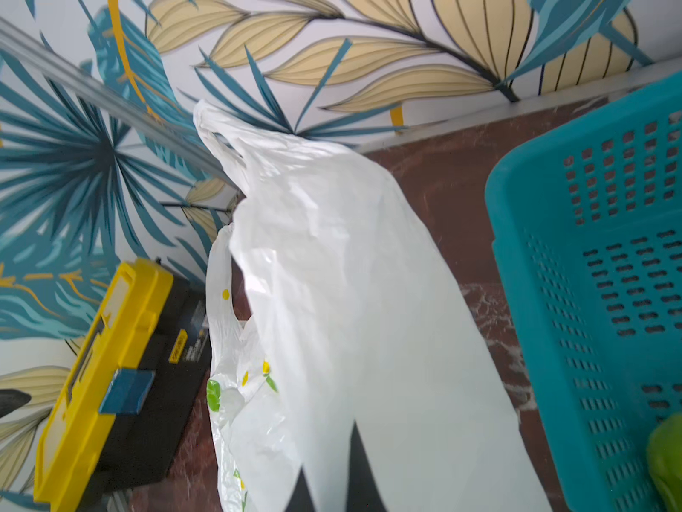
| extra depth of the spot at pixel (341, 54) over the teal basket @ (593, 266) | 5 inches. |
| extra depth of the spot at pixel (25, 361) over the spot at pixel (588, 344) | 12 inches. |
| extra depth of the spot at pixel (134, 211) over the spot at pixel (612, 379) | 17 inches. |
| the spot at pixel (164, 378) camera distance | 19 inches. |
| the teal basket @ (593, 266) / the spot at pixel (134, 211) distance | 31 inches. |
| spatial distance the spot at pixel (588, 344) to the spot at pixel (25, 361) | 33 inches. |
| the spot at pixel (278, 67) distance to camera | 16 inches. |
